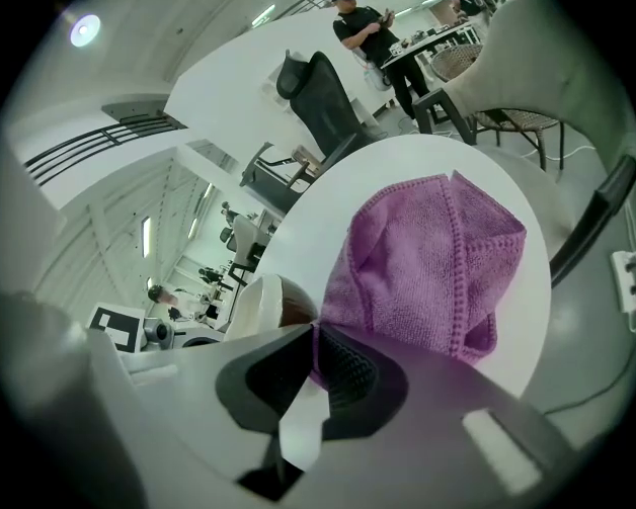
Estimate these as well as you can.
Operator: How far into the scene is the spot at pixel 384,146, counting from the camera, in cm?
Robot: That's 21.4 centimetres.
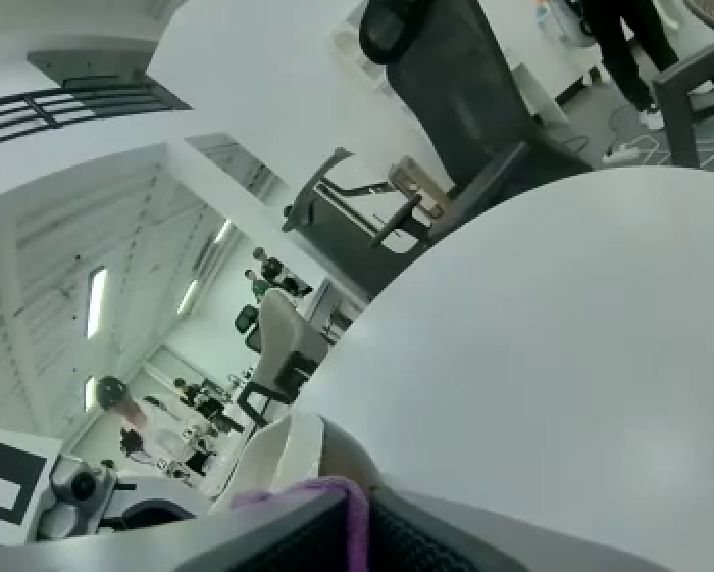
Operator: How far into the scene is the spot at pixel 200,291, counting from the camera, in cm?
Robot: That's 472.6 centimetres.
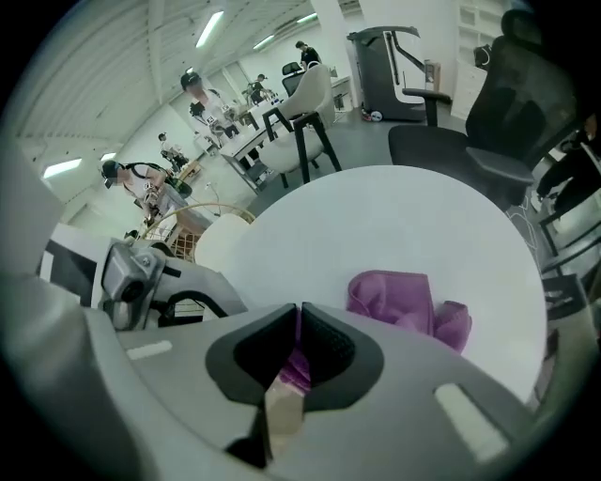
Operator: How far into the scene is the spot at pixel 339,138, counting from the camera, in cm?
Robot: That's 140.0 centimetres.
